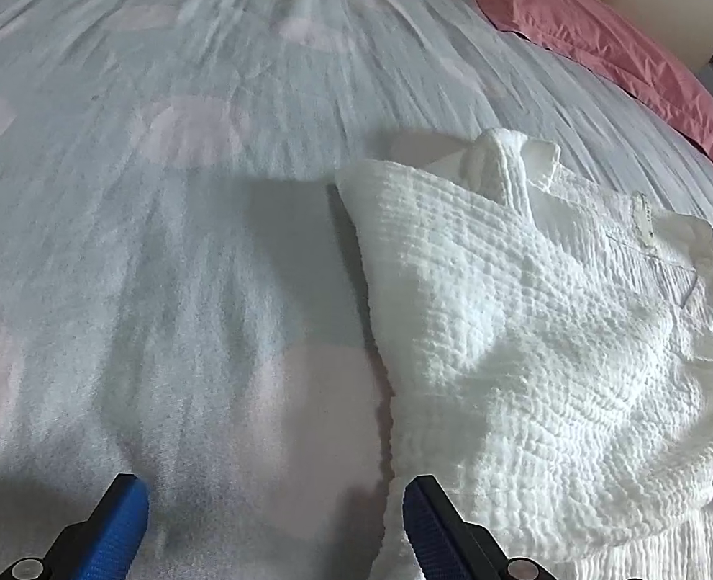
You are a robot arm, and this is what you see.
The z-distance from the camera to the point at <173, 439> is 12.8 cm.
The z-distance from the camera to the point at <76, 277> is 15.0 cm.
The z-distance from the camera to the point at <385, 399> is 16.1 cm.
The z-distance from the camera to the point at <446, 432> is 13.9 cm.
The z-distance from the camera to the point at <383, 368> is 16.8 cm.
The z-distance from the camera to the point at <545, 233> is 25.6 cm.
